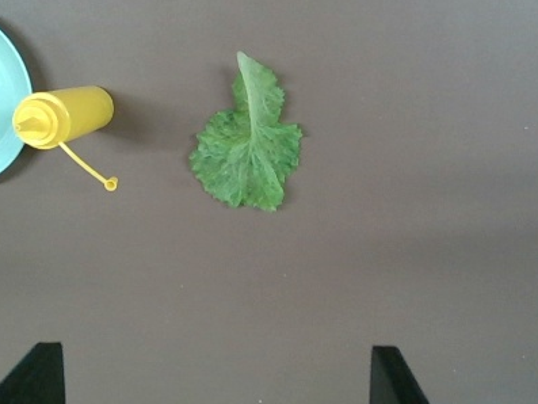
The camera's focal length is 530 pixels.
How far is the fingertip position from the lettuce leaf?
1. 16.2 inches
2. 25.6 inches
=> 1
How far is the fingertip position from the yellow squeeze bottle?
1. 27.3 inches
2. 12.7 inches
=> 2
